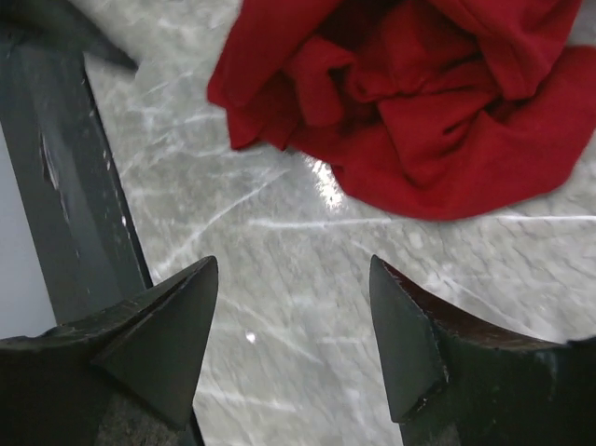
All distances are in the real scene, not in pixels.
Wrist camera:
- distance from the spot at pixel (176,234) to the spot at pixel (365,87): 18.2 cm
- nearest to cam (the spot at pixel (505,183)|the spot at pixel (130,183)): the spot at pixel (505,183)
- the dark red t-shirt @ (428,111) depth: 18.2 cm
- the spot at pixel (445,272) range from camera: 20.9 cm
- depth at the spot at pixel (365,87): 18.8 cm
